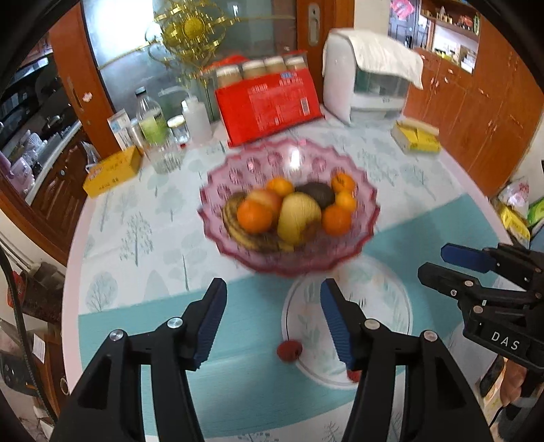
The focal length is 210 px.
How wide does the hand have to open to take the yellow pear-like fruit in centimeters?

5.9

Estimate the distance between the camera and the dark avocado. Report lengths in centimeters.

31.9

